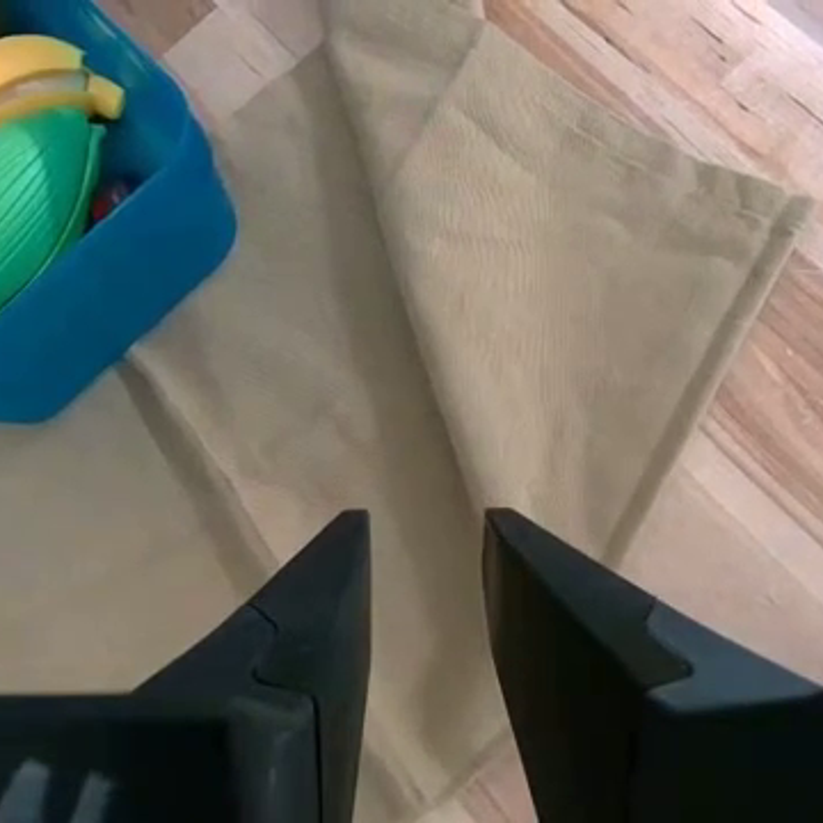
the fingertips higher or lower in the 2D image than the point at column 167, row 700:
Higher.
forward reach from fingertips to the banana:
186 mm.
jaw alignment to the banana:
Left: 131 mm, up: 76 mm.
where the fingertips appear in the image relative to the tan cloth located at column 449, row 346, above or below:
Below.
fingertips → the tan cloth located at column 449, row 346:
131 mm.
